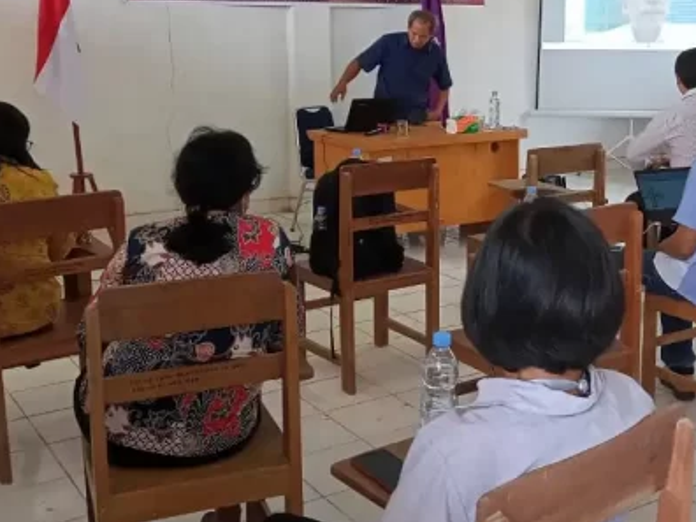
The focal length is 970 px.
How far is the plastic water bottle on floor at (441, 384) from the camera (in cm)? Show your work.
Edges: (443, 330), (436, 417)
Actual size ≈ 20.1 cm
Size in pixels = √((443 - 436)² + (417 - 330)²) = 87 px
Distance from the camera = focal length · actual size / size in pixels = 970 · 20.1 / 87 = 224.1 cm
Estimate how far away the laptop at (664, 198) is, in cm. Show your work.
Edges: (631, 195), (682, 195)
Actual size ≈ 20.1 cm
Size in pixels = 682 - 631 = 51 px
Distance from the camera = focal length · actual size / size in pixels = 970 · 20.1 / 51 = 382.3 cm
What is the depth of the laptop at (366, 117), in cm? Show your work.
Edges: (346, 117), (396, 117)
Actual size ≈ 25.6 cm
Size in pixels = 396 - 346 = 50 px
Distance from the camera = focal length · actual size / size in pixels = 970 · 25.6 / 50 = 496.6 cm
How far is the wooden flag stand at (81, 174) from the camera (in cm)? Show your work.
Edges: (77, 123), (78, 194)
Actual size ≈ 35.5 cm
Size in pixels = √((78 - 77)² + (194 - 123)²) = 71 px
Distance from the camera = focal length · actual size / size in pixels = 970 · 35.5 / 71 = 485.0 cm
